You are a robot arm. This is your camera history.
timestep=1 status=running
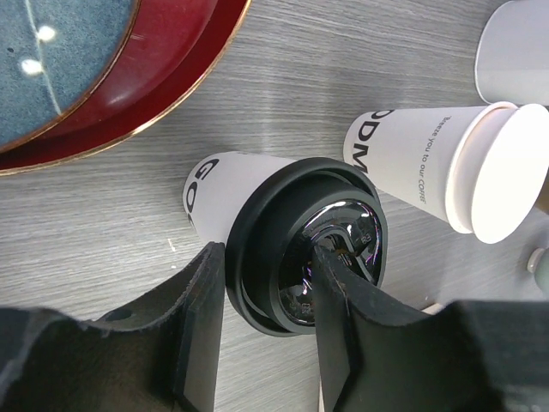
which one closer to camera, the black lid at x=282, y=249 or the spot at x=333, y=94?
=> black lid at x=282, y=249
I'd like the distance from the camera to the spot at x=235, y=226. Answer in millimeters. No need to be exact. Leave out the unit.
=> 135
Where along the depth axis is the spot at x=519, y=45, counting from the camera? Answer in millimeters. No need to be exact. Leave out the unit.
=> 321
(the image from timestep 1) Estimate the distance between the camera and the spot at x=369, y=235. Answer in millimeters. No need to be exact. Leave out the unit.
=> 160
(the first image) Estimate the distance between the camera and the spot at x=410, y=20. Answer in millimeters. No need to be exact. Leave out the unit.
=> 292
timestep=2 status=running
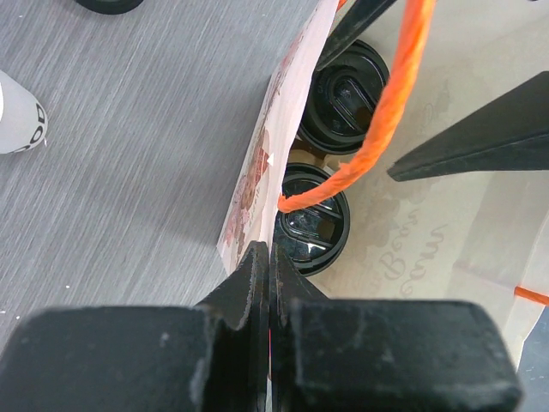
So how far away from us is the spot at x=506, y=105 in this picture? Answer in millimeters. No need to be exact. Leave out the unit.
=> 128
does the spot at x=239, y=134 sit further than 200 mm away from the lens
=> yes
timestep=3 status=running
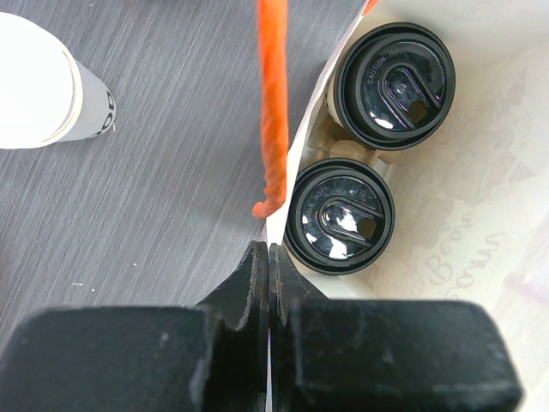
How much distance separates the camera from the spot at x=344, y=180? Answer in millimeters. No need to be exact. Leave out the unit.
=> 303
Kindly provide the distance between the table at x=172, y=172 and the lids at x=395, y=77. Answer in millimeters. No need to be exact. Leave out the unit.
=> 240
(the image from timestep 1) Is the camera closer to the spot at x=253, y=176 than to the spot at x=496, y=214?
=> yes
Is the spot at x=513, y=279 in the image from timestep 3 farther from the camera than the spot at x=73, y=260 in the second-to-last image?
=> no
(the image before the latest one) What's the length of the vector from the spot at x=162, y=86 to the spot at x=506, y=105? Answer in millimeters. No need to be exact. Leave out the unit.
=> 324
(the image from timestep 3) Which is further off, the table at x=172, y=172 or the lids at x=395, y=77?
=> table
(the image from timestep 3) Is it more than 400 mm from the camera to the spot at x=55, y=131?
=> no
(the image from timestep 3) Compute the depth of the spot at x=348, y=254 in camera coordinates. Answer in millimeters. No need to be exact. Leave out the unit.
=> 306
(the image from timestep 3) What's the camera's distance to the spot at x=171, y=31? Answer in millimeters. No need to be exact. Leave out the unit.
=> 346
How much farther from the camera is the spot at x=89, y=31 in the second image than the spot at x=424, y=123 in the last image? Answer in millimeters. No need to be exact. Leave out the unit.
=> 57
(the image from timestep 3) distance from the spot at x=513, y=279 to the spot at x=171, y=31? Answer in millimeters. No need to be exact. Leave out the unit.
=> 372
